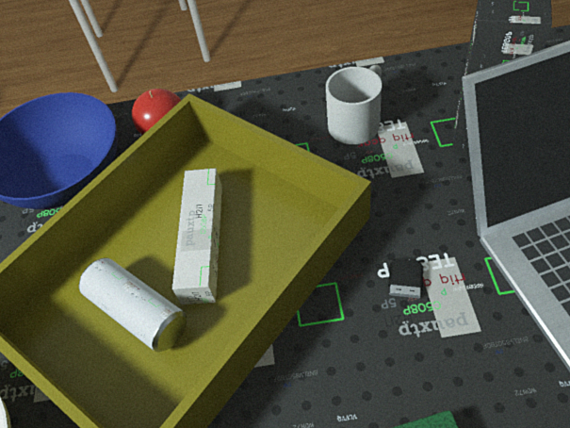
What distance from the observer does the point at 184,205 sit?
0.715 meters

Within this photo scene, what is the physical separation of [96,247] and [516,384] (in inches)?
21.00

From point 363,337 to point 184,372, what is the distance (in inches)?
8.10

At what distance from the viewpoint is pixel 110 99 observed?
7.010 ft

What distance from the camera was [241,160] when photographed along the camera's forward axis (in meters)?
0.805

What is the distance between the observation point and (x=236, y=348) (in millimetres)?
564

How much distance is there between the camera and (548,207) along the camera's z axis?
690 millimetres

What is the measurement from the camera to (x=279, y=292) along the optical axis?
1.953 feet

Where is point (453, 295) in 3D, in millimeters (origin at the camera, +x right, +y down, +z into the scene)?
(196, 95, 654)

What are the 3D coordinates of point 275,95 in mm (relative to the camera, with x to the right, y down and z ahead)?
(-15, -186, 880)

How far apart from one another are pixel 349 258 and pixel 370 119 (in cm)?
20.5

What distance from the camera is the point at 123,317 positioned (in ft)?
2.066

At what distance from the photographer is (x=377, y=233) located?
714mm

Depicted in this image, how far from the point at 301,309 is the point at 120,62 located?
74.24 inches

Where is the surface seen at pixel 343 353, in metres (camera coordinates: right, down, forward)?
(0.065, 0.155, 0.628)

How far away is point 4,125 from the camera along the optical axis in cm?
81.0
